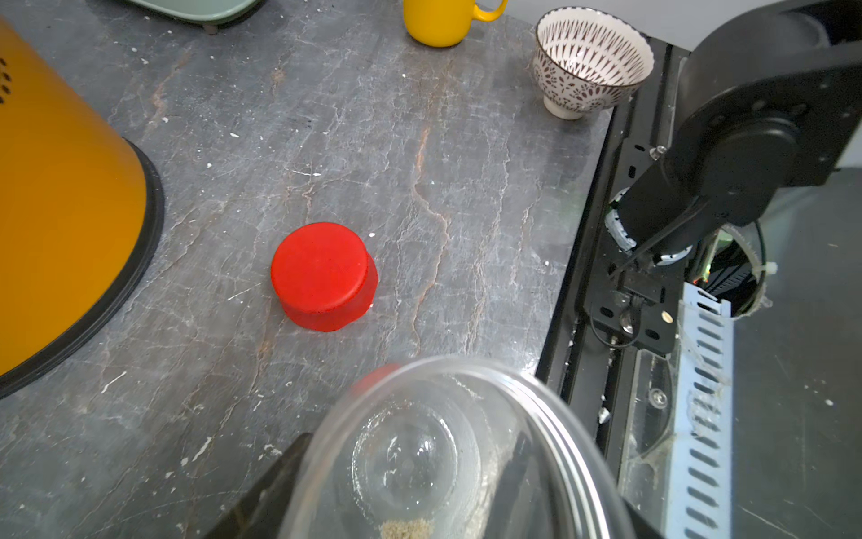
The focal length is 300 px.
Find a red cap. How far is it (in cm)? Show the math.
Position in the image: (324, 275)
Endpoints: (300, 228), (348, 324)
Apparent span = sqrt((348 - 300)**2 + (324 - 228)**2) = 107 px
True span ~ 7.2 cm
Depth = focal length * true span / apparent span = 300 * 7.2 / 107 = 20.2 cm
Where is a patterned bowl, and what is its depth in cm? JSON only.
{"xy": [588, 89], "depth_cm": 26.5}
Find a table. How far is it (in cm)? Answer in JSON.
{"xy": [419, 162], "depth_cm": 28.7}
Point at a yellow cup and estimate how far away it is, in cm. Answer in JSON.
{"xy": [438, 22], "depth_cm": 33.0}
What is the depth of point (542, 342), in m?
0.226
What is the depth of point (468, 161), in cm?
29.2
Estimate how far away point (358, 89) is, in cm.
32.1
